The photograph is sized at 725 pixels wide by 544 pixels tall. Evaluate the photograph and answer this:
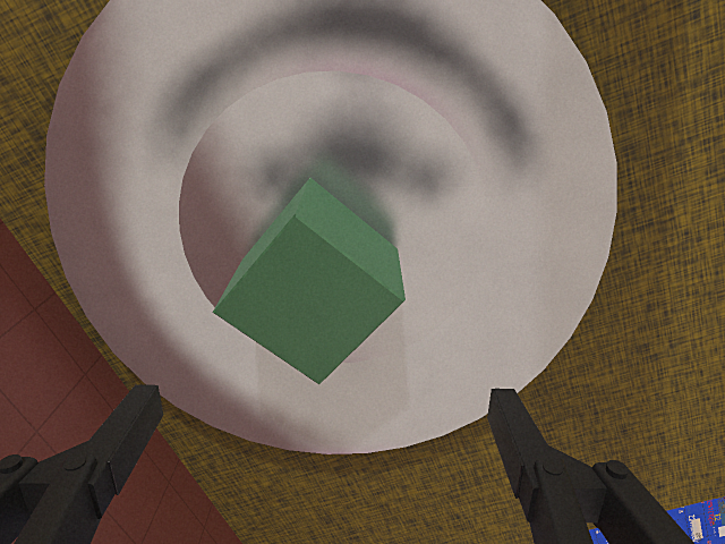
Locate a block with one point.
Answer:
[314,285]

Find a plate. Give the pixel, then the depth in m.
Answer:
(386, 136), 0.225 m

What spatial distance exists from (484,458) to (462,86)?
0.740ft

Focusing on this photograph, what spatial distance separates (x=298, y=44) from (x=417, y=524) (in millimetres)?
307

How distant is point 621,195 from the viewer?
0.240 metres

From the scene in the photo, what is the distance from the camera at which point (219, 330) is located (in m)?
0.267

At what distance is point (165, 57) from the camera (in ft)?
0.670

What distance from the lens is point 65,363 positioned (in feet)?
0.834

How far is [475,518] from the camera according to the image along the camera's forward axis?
0.336 m

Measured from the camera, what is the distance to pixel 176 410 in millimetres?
298

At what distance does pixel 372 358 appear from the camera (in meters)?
0.276

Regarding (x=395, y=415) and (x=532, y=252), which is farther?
(x=395, y=415)

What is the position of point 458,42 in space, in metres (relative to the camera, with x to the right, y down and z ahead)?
(0.039, -0.094, 0.202)

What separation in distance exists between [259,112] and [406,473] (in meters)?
0.236

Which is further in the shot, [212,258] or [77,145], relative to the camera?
[212,258]

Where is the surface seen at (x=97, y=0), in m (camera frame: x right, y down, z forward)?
(-0.111, -0.114, 0.206)

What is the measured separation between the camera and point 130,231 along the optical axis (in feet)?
0.783

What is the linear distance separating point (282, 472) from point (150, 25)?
26.1cm

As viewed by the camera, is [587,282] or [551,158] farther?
[587,282]
